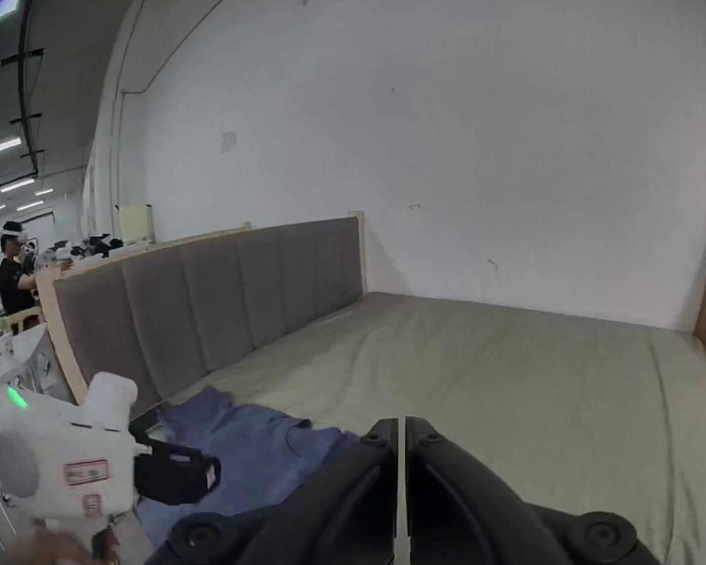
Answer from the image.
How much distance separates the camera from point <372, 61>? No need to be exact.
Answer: I'd say 1.05 m.
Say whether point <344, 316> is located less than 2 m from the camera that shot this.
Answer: Yes.
